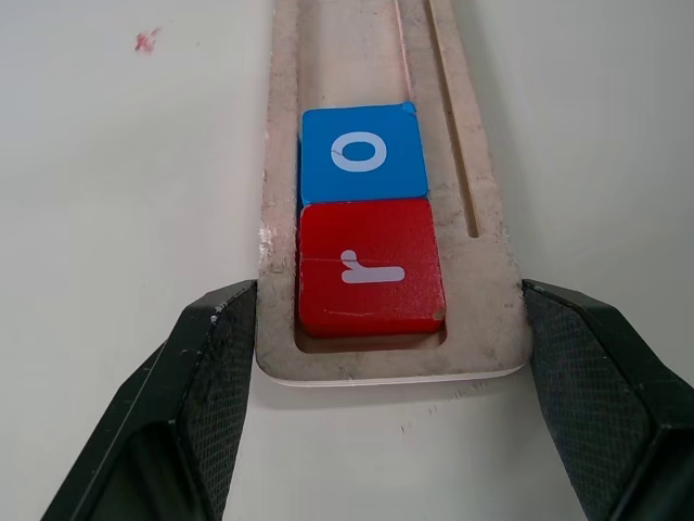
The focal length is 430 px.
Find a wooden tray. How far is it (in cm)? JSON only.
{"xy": [343, 53], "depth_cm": 13.2}
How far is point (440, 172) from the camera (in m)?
0.110
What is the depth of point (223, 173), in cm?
12.7
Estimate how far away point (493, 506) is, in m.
0.085
